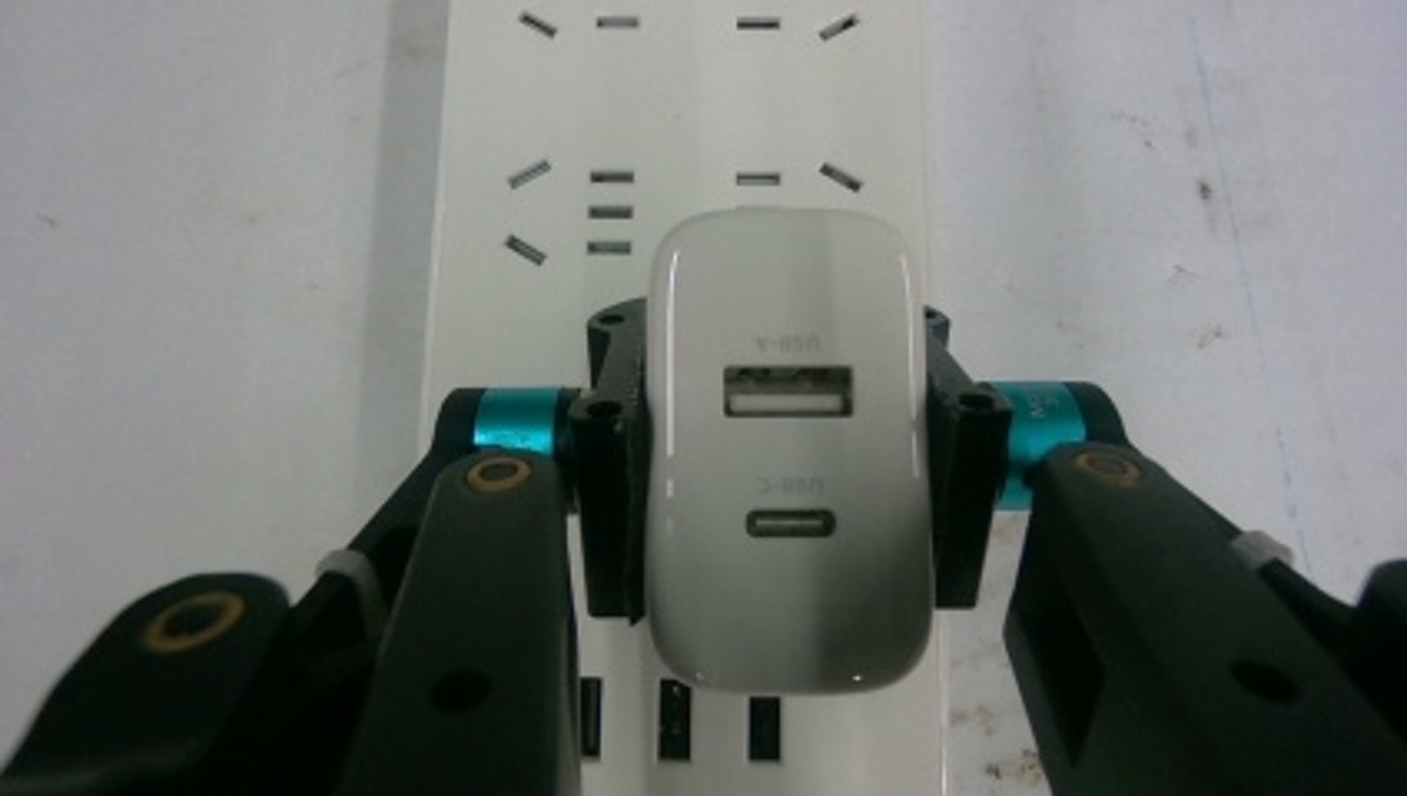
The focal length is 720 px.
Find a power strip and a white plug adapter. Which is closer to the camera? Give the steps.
Power strip: at (642, 114), depth ≈ 12.6 cm
White plug adapter: at (788, 555), depth ≈ 8.3 cm
Depths: 8.3 < 12.6
Closer: white plug adapter
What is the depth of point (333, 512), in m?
0.146
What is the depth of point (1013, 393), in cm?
9.0
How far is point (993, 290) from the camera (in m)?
0.152
